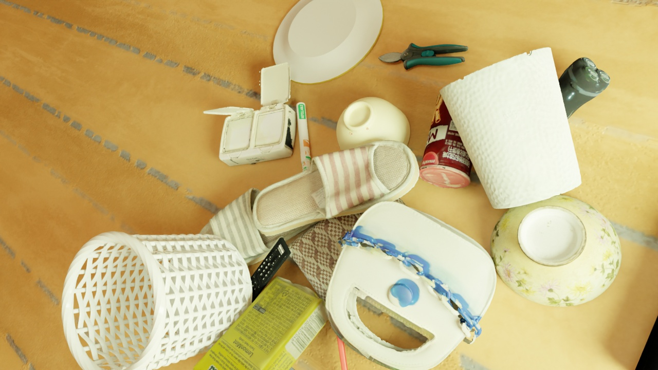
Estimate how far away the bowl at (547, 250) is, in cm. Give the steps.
Opposite edges: (490, 250), (621, 250)
True span ≈ 15.6 cm
Apparent span = 621 − 490 = 131 px
Focal length ≈ 470 px
Depth = focal length × true span ÷ apparent span = 470 × 15.6 ÷ 131 = 56.0 cm
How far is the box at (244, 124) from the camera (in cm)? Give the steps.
Opposite edges: (263, 67), (280, 158)
True span ≈ 16.4 cm
Apparent span = √((280 − 263)² + (158 − 67)²) = 93 px
Depth = focal length × true span ÷ apparent span = 470 × 16.4 ÷ 93 = 82.9 cm
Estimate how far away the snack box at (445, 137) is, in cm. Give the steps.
Opposite edges: (441, 97), (421, 178)
True span ≈ 11.7 cm
Apparent span = √((441 − 421)² + (178 − 97)²) = 83 px
Depth = focal length × true span ÷ apparent span = 470 × 11.7 ÷ 83 = 66.3 cm
